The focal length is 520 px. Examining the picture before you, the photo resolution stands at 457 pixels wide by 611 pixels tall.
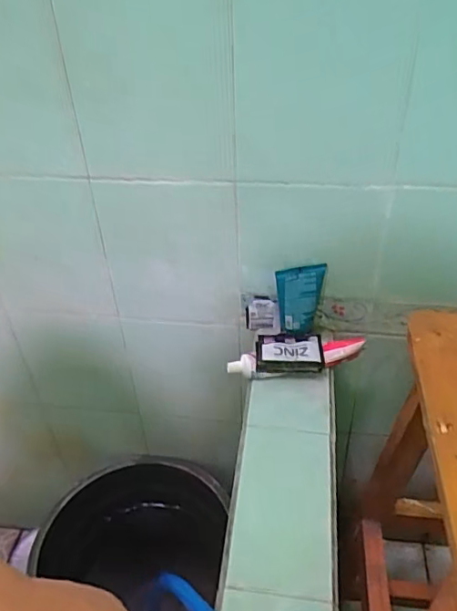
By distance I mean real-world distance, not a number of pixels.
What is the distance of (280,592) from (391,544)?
778 millimetres

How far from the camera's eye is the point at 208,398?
988 mm

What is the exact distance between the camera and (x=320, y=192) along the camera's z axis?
66.0 cm

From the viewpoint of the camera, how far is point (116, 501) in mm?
1141

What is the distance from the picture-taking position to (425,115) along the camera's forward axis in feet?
2.090

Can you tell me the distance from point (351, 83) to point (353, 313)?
1.083ft

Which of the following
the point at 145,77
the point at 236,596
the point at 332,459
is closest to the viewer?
the point at 236,596

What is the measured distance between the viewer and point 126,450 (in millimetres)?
1119

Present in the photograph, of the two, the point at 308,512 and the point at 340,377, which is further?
the point at 340,377

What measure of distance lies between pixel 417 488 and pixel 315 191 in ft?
1.564

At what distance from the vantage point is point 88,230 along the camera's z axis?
2.587ft

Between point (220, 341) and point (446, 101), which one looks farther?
point (220, 341)

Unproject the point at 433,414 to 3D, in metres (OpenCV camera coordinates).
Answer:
(0.179, 0.095, 0.457)

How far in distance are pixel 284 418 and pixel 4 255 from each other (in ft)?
1.744

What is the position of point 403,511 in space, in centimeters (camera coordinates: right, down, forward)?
(25.6, 30.0, 77.0)

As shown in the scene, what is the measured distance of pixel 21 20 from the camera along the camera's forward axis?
67.3 centimetres

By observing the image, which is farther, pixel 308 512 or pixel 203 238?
pixel 203 238

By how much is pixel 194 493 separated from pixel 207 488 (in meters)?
0.054

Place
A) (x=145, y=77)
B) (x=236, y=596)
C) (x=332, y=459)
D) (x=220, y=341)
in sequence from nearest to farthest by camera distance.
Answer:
(x=236, y=596) → (x=332, y=459) → (x=145, y=77) → (x=220, y=341)

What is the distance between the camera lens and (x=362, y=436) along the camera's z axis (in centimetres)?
96.6

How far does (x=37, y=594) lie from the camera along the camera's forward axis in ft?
1.055

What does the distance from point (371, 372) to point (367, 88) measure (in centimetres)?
46.2

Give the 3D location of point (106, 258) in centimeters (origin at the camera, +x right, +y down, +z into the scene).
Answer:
(-19.1, -7.4, 82.0)
